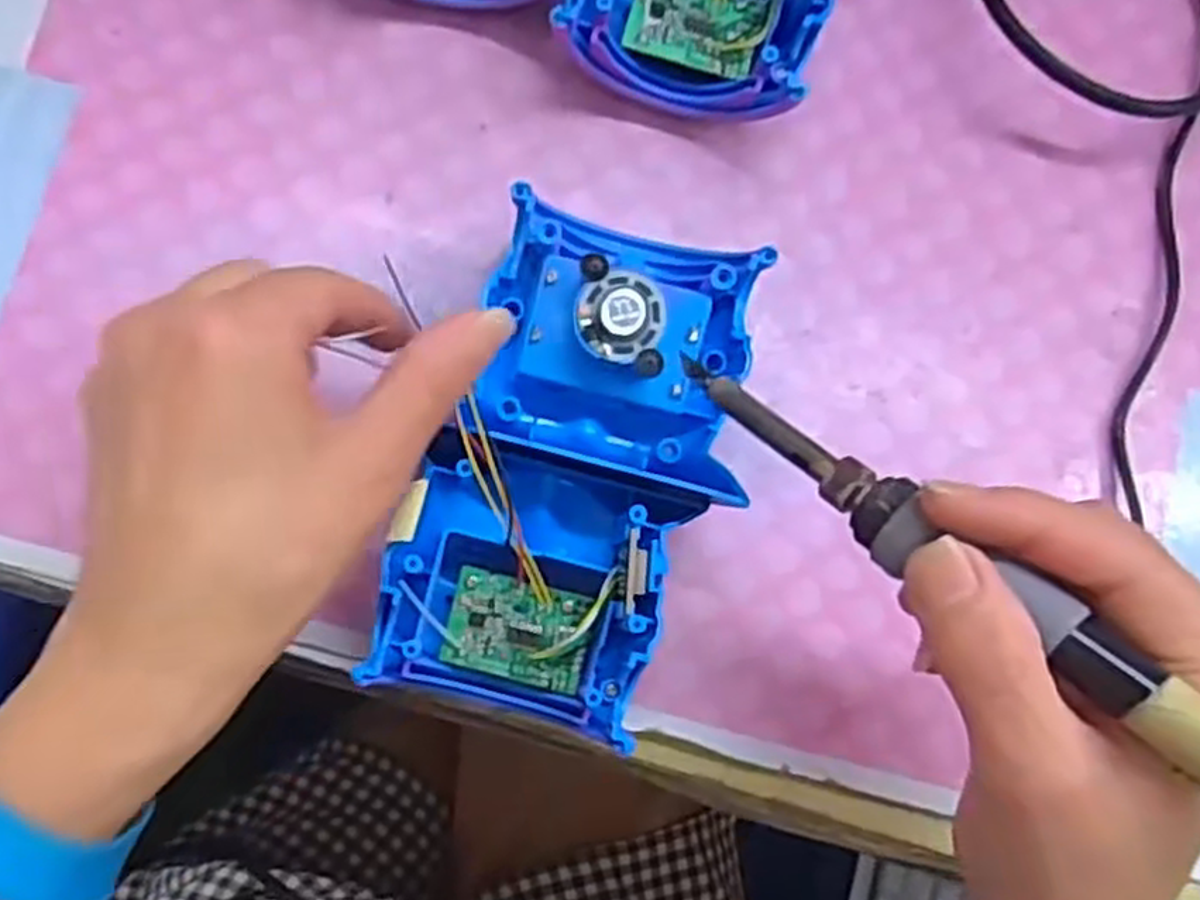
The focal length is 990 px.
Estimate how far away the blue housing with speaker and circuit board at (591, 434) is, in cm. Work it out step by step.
Endpoints: (635, 235), (508, 711)
Real size ≈ 14.9 cm
Size in the image = √((635 - 508)² + (711 - 235)²) = 493 px
Depth = focal length · real size / size in the image = 990 · 14.9 / 493 = 29.9 cm
